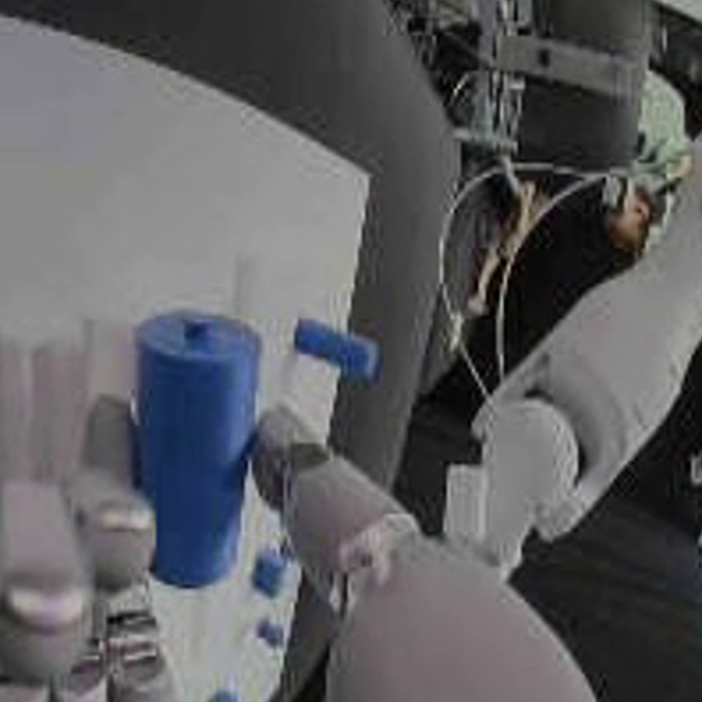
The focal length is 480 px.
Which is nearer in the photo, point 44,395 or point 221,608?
point 44,395

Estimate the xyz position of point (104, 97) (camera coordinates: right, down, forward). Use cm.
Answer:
(-6.5, -6.3, 12.3)

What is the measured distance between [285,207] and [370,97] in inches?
5.25

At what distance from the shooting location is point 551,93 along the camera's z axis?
1.247 m

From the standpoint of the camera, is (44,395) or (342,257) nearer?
(44,395)

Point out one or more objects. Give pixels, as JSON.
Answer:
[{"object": "blue upright cylinder", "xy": [193, 441]}]

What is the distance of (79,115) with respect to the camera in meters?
0.115

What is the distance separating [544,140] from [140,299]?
4.422 ft

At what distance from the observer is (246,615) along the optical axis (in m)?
0.295

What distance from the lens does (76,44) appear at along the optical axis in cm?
11.1

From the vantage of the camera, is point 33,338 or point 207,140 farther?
point 207,140

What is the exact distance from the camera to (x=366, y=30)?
0.996ft

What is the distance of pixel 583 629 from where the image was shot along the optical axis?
1.537 metres

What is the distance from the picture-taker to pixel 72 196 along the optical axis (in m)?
0.117

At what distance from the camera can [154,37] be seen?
0.457ft

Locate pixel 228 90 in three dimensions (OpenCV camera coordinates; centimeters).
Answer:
(-4.2, -8.4, 18.1)

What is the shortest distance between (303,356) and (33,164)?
19.7 cm

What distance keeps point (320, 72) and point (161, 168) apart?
134mm
